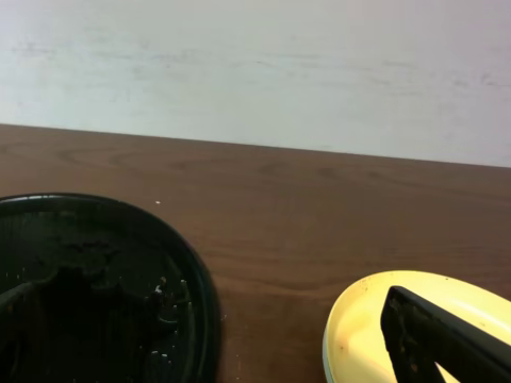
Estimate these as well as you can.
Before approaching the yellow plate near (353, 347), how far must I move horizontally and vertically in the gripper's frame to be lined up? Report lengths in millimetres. 112 mm to the right and 148 mm down
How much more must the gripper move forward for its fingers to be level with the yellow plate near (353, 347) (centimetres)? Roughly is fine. approximately 12 cm
